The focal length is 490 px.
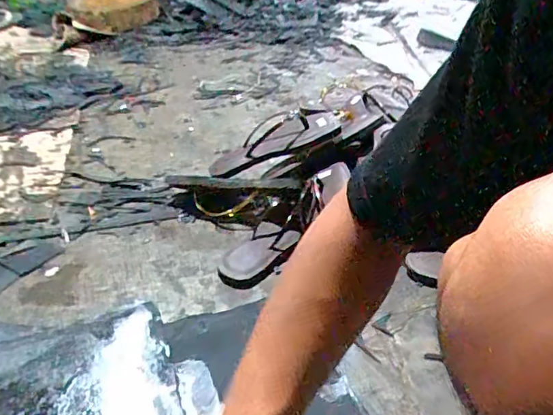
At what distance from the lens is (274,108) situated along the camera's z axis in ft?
4.117

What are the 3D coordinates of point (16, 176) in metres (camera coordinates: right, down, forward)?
(-0.502, -0.060, 0.968)

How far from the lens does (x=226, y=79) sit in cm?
140.9

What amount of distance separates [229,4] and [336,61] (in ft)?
1.978

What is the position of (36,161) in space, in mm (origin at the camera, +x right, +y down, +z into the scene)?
(-499, -95, 1040)

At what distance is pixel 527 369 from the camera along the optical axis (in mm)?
208

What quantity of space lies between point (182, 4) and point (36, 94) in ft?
2.753

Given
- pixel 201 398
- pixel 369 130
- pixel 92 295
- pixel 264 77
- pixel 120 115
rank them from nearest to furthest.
pixel 201 398 < pixel 92 295 < pixel 369 130 < pixel 120 115 < pixel 264 77

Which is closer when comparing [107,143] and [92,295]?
[92,295]

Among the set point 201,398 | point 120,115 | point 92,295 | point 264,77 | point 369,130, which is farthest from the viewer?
point 264,77

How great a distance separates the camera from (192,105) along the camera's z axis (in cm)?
125.0

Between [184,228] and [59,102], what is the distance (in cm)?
70.9

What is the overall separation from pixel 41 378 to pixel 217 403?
19.7 cm

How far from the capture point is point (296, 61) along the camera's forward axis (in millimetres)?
1526

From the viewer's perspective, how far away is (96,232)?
81.6cm

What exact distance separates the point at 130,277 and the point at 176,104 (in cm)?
66.7

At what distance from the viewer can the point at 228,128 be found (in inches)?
46.11

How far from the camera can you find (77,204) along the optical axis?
0.880 meters

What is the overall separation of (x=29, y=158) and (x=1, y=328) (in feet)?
1.725

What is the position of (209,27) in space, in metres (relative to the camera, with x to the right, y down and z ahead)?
(-0.242, -0.654, 1.803)

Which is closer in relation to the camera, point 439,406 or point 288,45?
point 439,406

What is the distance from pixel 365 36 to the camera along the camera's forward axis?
66.12 inches

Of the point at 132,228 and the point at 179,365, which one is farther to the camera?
the point at 132,228
